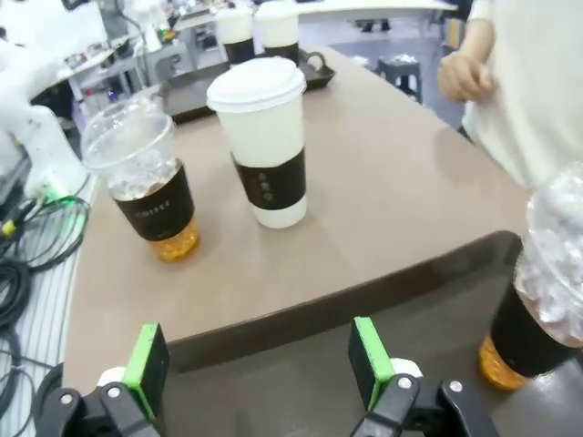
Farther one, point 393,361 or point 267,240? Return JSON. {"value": "point 267,240"}
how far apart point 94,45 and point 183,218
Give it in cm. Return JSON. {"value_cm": 242.4}
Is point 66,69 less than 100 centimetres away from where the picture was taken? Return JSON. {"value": false}
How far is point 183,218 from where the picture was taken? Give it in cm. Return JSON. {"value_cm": 32.4}
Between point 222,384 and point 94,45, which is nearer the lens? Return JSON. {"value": "point 222,384"}
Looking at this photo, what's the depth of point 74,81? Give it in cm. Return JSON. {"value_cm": 186.0}
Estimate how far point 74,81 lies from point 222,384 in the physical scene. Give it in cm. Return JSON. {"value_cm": 251.8}
